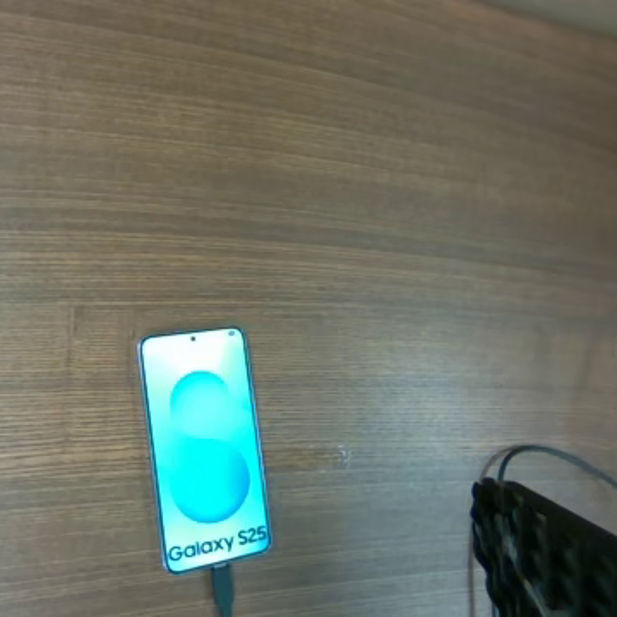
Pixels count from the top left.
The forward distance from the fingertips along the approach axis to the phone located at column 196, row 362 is 0.228m.
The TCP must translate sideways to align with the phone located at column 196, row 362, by 0.020m to the left.
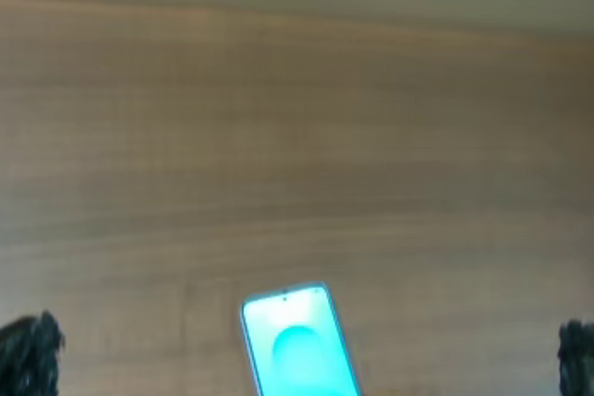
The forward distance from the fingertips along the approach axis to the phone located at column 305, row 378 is 0.206m.
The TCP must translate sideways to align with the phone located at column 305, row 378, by 0.010m to the left.
